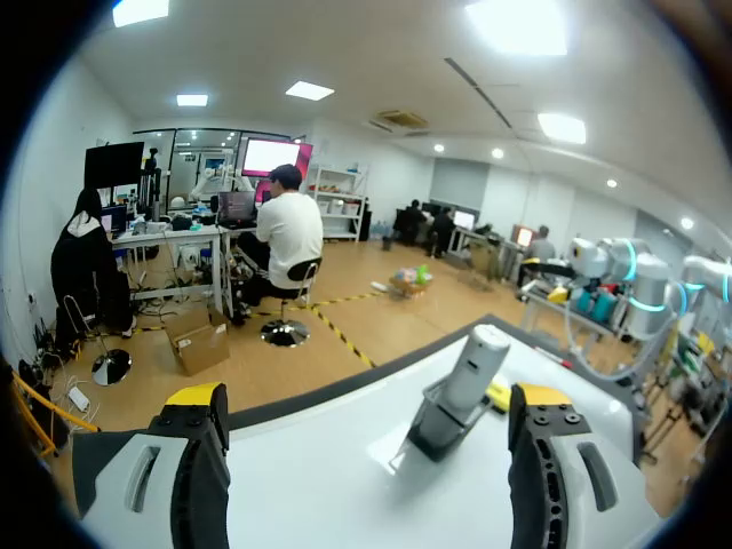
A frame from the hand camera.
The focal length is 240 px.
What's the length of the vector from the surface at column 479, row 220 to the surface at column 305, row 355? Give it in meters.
About 4.717 m
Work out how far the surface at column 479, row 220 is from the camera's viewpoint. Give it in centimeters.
About 484.5 cm
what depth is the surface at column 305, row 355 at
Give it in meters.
About 1.577 m
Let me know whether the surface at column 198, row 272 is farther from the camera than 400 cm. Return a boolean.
False
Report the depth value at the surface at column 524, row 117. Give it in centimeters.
About 209.5 cm
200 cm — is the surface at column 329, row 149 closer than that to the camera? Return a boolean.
False
